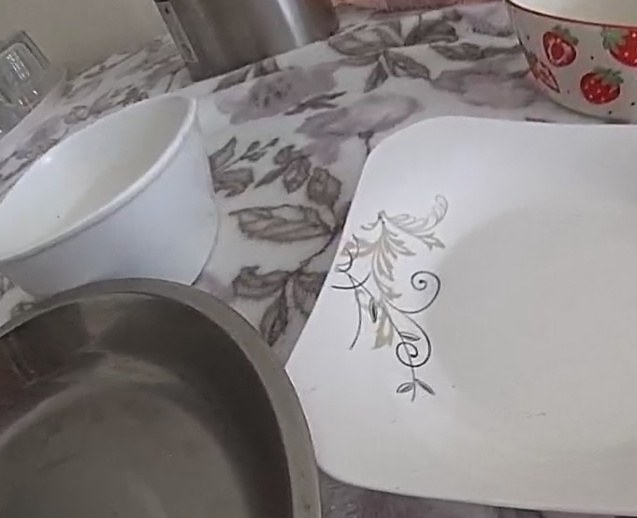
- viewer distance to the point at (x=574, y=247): 19.6 centimeters
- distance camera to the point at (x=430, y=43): 37.4 centimeters
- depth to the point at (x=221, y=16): 40.0 centimeters
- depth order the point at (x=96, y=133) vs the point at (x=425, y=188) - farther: the point at (x=96, y=133)
